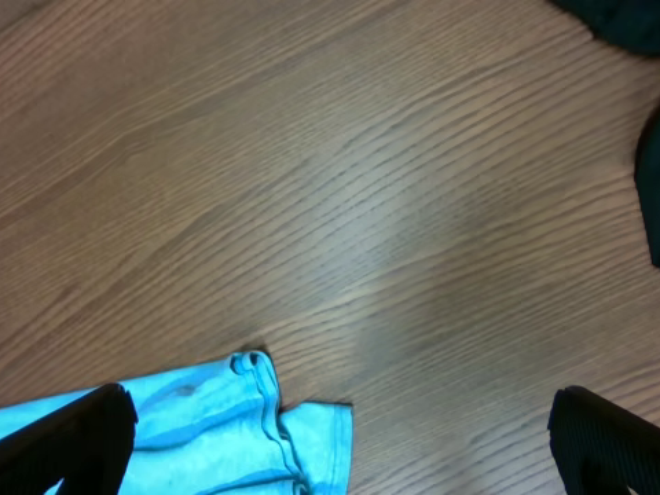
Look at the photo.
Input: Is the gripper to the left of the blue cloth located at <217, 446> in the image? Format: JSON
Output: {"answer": false}
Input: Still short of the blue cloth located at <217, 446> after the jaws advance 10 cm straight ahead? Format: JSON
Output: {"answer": true}
